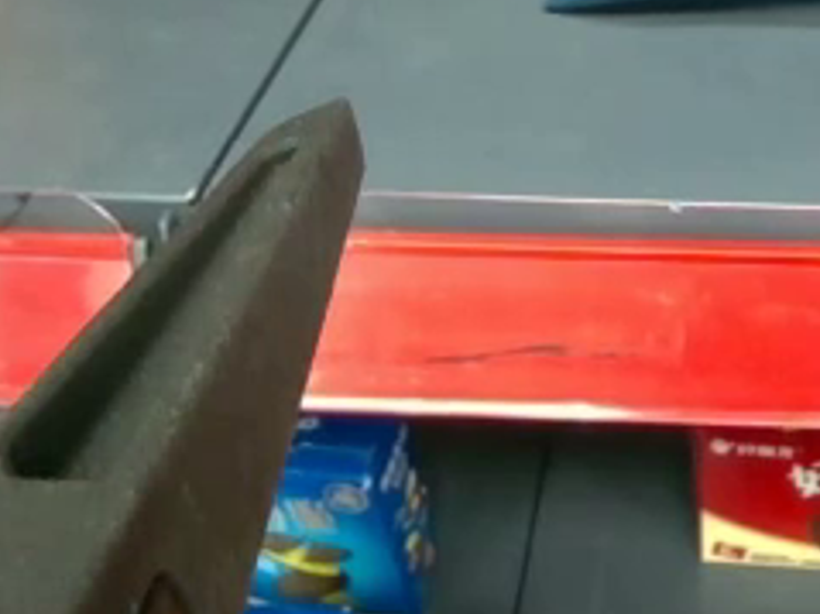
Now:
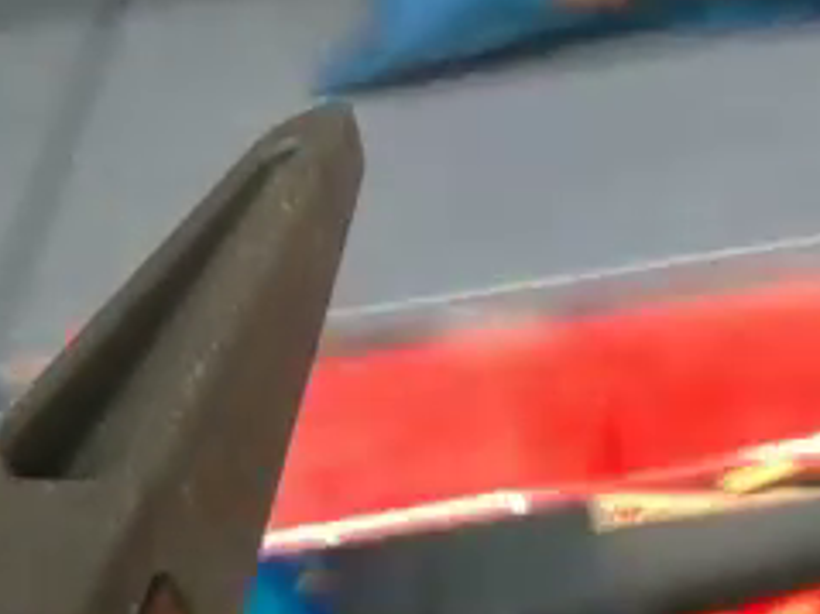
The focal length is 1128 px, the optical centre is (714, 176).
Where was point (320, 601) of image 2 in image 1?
[415, 575]
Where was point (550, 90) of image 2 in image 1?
[775, 37]
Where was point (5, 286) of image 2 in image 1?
[240, 117]
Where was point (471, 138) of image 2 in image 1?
[693, 65]
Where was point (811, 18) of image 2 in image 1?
out of view
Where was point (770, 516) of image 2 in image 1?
out of view
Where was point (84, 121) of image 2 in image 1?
out of view
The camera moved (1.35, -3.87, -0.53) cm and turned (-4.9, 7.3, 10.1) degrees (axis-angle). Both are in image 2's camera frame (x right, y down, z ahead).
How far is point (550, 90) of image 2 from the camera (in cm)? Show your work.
Same point in image 1: (775, 37)
Lens distortion: small
With the camera's turn undone = (775, 37) rotated by (4.9, -7.3, -10.1) degrees = (597, -58)
Disparity in y = -58 - 90 = -148 px
Pixels from centre = -58 - 176 = -234 px
Depth = (focal length * move down - pixels from centre * move ahead) / disparity = (1128 * (-3.87) - (-234) * (-0.53)) / (-148) = (-4365.36 - 124.02) / (-148) = -4489.38 / (-148) = 30.3 cm
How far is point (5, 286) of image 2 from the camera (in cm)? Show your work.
Same point in image 1: (240, 117)
Lens distortion: small
With the camera's turn undone = (240, 117) rotated by (4.9, -7.3, -10.1) degrees = (46, 117)
Disparity in y = 117 - 286 = -169 px
Pixels from centre = 117 - 176 = -59 px
Depth = (focal length * move down - pixels from centre * move ahead) / disparity = (1128 * (-3.87) - (-59) * (-0.53)) / (-169) = (-4365.36 - 31.27) / (-169) = -4396.63 / (-169) = 26.0 cm
